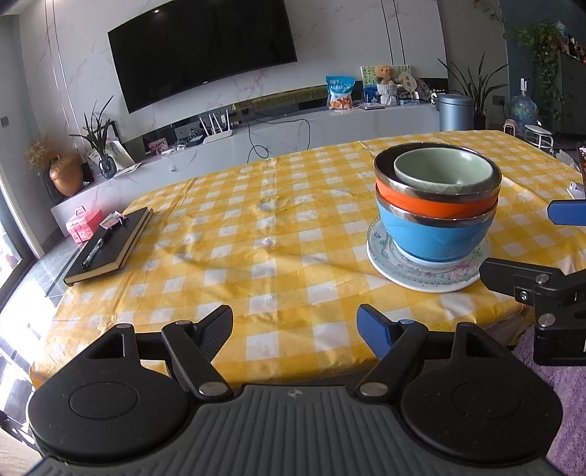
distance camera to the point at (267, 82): 1.61 m
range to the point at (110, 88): 1.41 m
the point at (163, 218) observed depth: 0.52 m
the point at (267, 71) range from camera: 1.56 m
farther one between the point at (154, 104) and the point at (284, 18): the point at (154, 104)
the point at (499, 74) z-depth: 1.51 m
